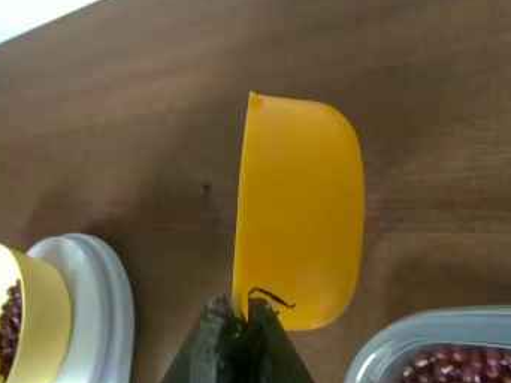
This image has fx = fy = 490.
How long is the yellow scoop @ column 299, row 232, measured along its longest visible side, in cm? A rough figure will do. 6
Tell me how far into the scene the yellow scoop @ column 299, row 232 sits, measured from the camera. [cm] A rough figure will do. 11
